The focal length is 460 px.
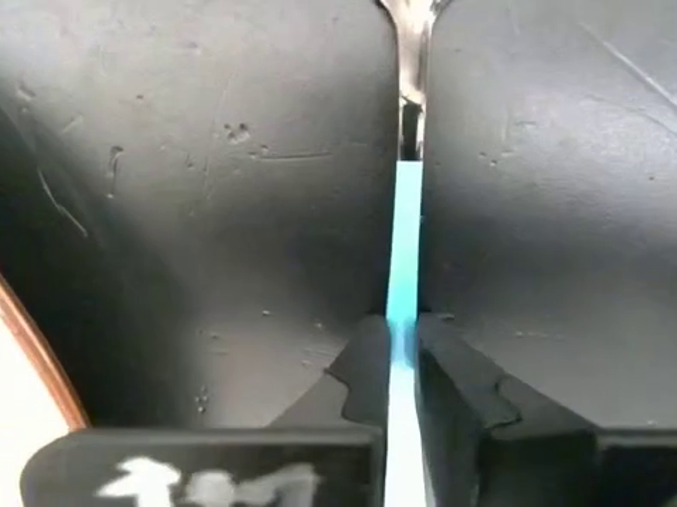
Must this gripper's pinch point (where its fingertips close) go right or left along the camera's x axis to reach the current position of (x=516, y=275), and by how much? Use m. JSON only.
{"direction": "right", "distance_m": 0.024}

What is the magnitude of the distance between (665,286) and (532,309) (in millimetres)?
30

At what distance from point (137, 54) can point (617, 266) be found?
0.347 ft

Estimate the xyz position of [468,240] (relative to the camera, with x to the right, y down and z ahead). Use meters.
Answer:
(0.027, -0.003, 0.095)

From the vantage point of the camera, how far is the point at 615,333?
3.94 inches

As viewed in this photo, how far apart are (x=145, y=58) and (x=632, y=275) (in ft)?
0.356

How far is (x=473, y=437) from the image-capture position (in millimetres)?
61

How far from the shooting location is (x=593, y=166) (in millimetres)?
90

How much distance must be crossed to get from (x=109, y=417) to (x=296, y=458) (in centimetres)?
9.0

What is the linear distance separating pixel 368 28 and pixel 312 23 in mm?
10

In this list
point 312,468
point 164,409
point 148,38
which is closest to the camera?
point 312,468

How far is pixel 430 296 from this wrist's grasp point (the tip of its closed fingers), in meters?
0.015

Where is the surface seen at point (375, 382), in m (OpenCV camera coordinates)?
(0.006, 0.020, 0.070)

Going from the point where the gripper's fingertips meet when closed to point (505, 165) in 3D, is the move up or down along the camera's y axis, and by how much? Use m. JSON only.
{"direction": "up", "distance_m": 0.037}

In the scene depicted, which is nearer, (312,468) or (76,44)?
(312,468)

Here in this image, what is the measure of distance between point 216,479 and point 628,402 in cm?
10.6

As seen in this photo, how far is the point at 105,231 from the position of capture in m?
0.094

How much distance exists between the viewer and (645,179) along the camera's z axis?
91 mm

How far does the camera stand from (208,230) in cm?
9.5

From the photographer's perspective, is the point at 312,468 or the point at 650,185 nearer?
the point at 312,468

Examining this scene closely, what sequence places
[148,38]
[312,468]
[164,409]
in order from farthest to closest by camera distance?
1. [164,409]
2. [148,38]
3. [312,468]

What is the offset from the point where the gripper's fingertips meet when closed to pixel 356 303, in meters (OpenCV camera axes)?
(-0.011, -0.008, -0.010)

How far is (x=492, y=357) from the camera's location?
0.335 ft

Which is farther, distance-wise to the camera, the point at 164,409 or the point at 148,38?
the point at 164,409

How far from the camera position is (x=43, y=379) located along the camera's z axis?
0.299ft

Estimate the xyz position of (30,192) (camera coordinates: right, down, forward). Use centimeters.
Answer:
(-6.1, -1.2, 9.2)

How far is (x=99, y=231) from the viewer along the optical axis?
94mm
